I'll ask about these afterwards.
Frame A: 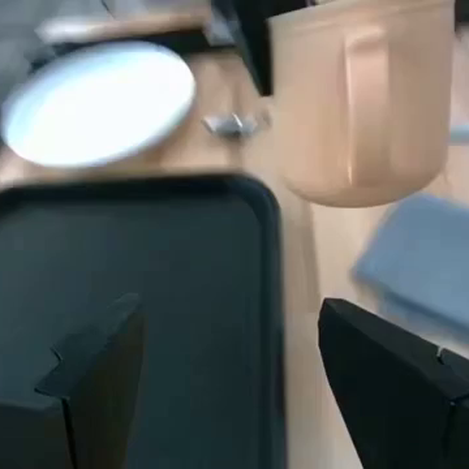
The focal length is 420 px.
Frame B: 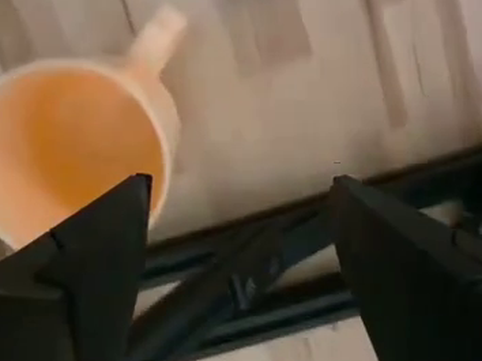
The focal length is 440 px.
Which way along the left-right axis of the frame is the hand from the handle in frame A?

Left.

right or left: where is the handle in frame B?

Left.

